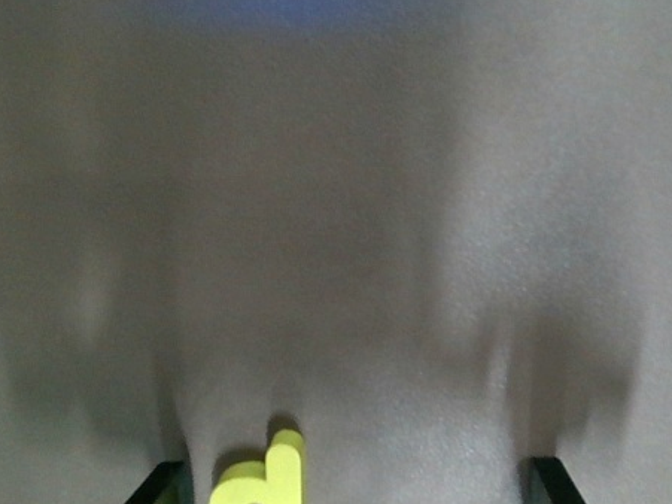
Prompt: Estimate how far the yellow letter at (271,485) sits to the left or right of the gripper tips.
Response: 0.8 inches to the left to line up with the yellow letter at (271,485).

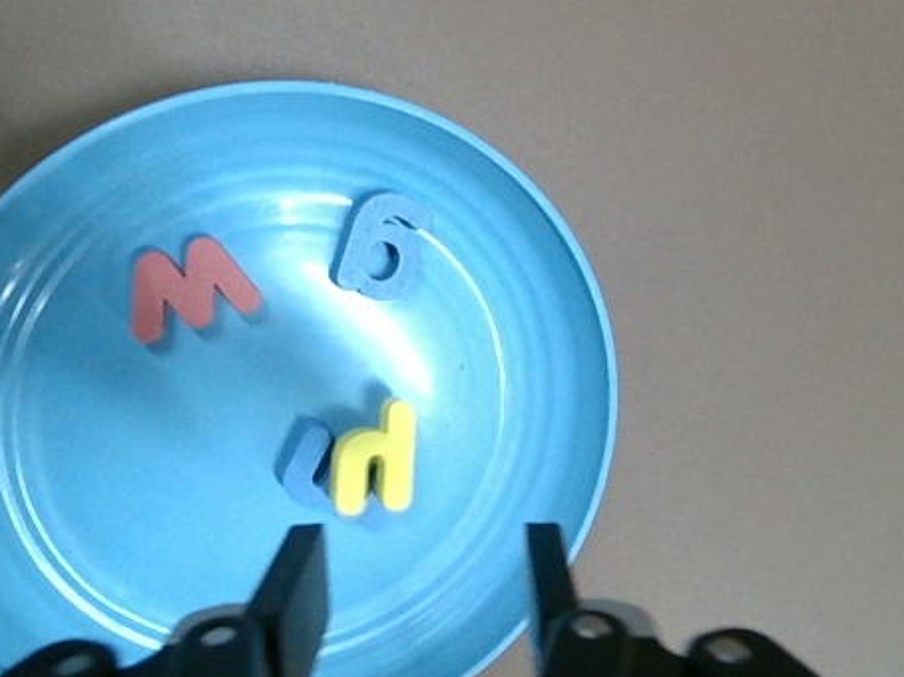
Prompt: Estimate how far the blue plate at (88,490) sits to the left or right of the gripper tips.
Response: 3.8 inches to the left to line up with the blue plate at (88,490).

